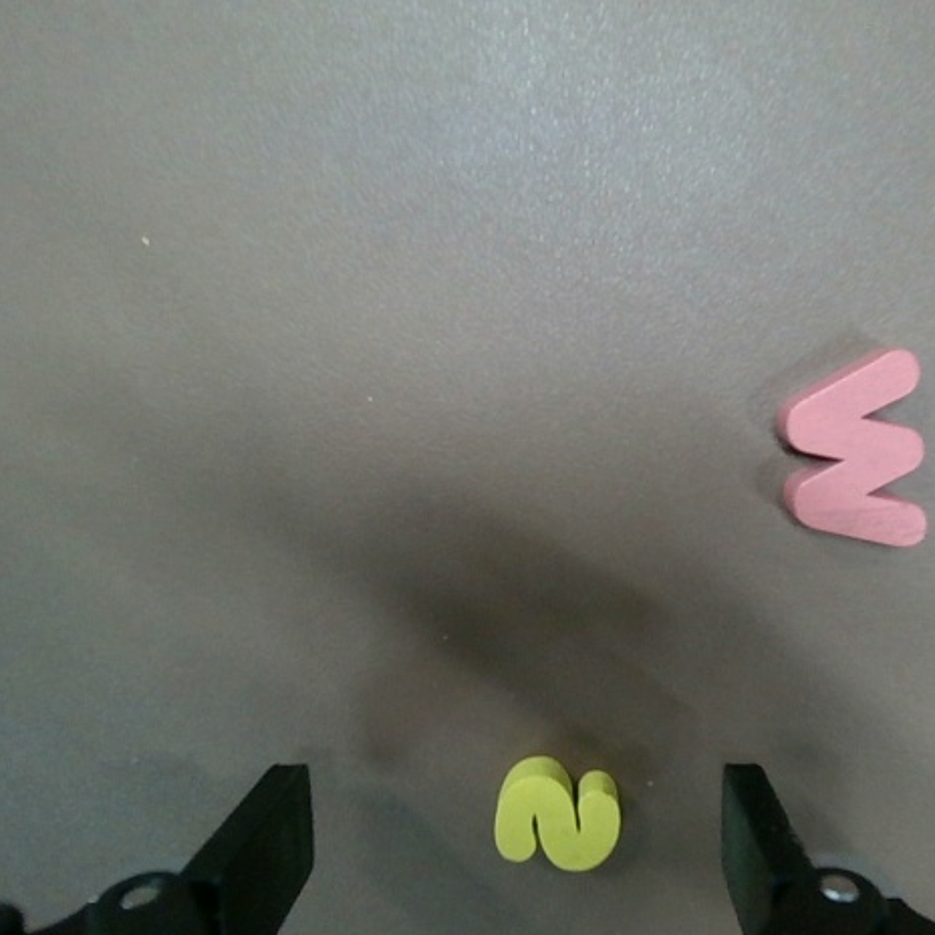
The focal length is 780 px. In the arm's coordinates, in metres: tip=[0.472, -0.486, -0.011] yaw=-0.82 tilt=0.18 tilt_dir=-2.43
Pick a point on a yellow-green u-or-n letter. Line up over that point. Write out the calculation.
Yellow-green u-or-n letter: at (575, 831)
Spot straight below the gripper: (517, 787)
Offset right in the picture ~ 0.013 m
Offset up in the picture ~ -0.002 m
Picture right, in the arm's axes = (cos(yaw), sin(yaw)) = (cos(-0.82), sin(-0.82)) = (0.682, -0.731)
Picture up, in the arm's axes = (-sin(yaw), cos(yaw)) = (0.731, 0.682)
Move = offset right * picture right + offset up * picture up = 0.013 * (0.682, -0.731) + (-0.002) * (0.731, 0.682) = (0.007, -0.011) m
Goal = tip + move = (0.472, -0.486) + (0.007, -0.011) = (0.479, -0.497) m
Length of the move = sqrt(0.007**2 + (-0.011)**2) = 0.013 m
Already lined up (within 0.02 m)? 0.013 < 0.02, so yes
